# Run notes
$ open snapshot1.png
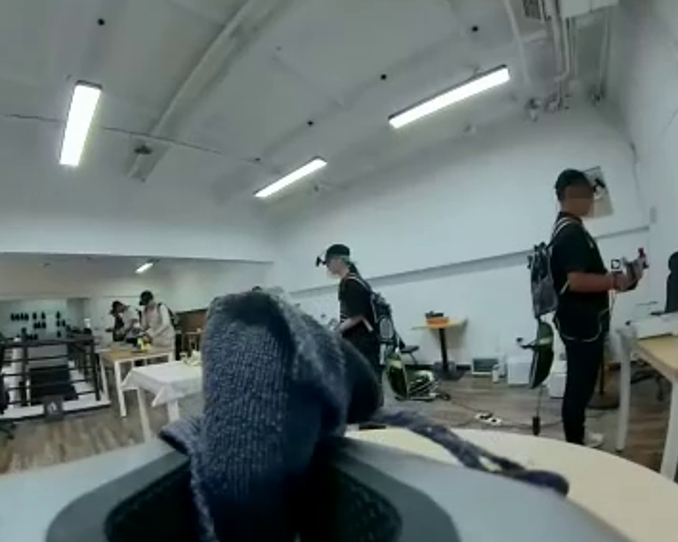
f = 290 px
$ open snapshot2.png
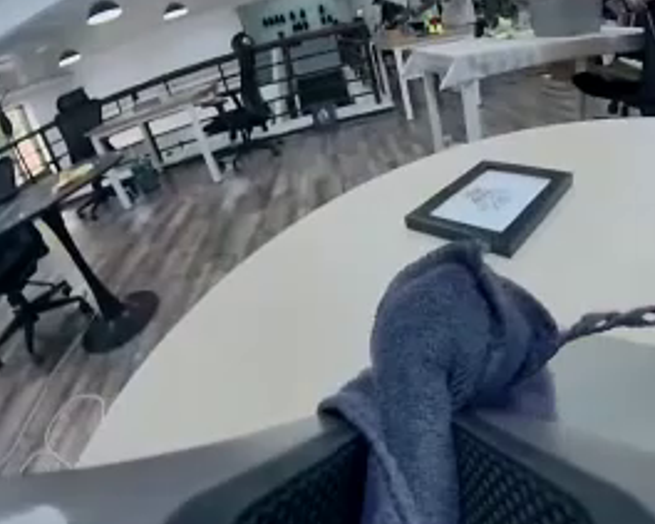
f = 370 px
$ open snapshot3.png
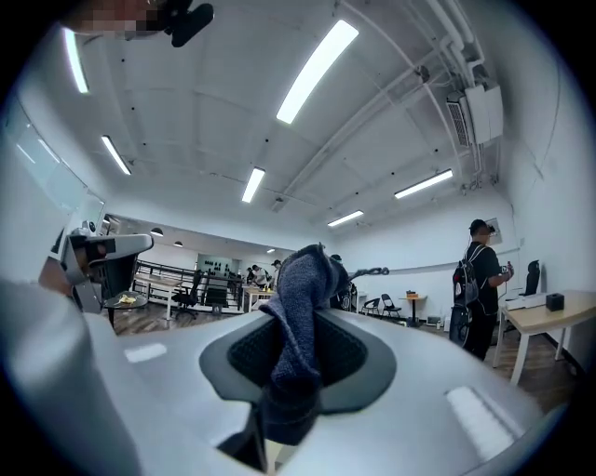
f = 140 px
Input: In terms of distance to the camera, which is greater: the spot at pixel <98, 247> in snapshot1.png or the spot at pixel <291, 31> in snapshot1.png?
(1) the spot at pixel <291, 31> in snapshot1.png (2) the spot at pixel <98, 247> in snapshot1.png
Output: (2) the spot at pixel <98, 247> in snapshot1.png
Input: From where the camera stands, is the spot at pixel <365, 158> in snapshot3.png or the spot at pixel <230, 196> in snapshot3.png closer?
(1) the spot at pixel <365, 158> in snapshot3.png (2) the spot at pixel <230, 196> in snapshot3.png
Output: (1) the spot at pixel <365, 158> in snapshot3.png
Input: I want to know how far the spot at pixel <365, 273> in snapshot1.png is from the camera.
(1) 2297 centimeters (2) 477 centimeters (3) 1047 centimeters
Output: (2) 477 centimeters
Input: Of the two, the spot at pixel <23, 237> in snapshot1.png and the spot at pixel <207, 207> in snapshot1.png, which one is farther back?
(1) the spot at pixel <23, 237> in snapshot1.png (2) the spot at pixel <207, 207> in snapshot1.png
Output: (2) the spot at pixel <207, 207> in snapshot1.png
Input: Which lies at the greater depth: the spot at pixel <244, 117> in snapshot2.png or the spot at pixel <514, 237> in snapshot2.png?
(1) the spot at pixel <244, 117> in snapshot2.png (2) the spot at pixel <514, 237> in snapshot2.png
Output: (1) the spot at pixel <244, 117> in snapshot2.png
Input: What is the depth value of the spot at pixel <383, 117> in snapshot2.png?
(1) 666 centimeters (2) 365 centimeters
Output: (2) 365 centimeters
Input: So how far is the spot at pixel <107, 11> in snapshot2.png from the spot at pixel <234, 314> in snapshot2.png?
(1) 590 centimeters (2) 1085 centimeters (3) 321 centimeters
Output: (1) 590 centimeters
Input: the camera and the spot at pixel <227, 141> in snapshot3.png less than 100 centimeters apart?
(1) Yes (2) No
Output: (2) No
